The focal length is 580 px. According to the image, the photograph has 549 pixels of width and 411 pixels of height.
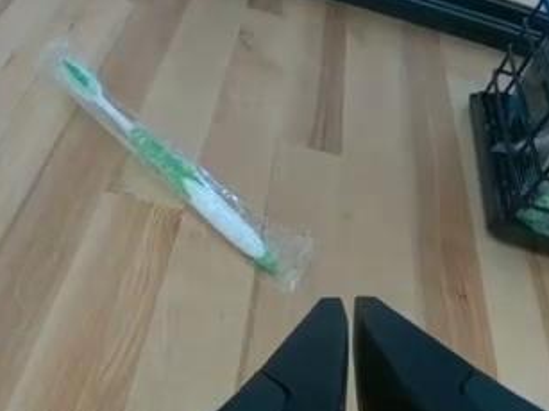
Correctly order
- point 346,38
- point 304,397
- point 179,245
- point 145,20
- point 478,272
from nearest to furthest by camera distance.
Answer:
1. point 304,397
2. point 179,245
3. point 478,272
4. point 145,20
5. point 346,38

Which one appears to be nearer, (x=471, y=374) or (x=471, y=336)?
(x=471, y=374)

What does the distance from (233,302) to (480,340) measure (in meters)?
0.134

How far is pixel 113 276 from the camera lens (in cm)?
28.0

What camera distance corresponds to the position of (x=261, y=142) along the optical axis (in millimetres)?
371

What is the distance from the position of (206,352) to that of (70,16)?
0.897ft

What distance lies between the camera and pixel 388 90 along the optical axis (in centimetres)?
44.8

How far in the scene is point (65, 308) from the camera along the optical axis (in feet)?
0.864

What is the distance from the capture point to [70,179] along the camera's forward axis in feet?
1.031

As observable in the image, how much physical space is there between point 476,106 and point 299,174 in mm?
179

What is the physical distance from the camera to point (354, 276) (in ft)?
1.034

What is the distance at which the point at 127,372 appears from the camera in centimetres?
25.0

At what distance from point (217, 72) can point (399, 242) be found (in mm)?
176

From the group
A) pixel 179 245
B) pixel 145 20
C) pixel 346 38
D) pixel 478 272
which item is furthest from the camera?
pixel 346 38

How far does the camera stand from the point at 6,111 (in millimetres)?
336

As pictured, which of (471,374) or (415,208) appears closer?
(471,374)

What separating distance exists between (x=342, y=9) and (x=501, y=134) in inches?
7.83

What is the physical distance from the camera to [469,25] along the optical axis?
53.4 cm

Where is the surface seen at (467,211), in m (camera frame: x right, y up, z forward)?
(0.126, -0.004, 0.373)

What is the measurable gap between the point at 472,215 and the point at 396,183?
2.14 inches

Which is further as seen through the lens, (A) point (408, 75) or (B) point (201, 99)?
(A) point (408, 75)

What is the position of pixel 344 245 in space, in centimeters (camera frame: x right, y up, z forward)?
(4.0, -2.3, 32.8)

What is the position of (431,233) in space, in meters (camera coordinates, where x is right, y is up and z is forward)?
(0.097, -0.017, 0.351)
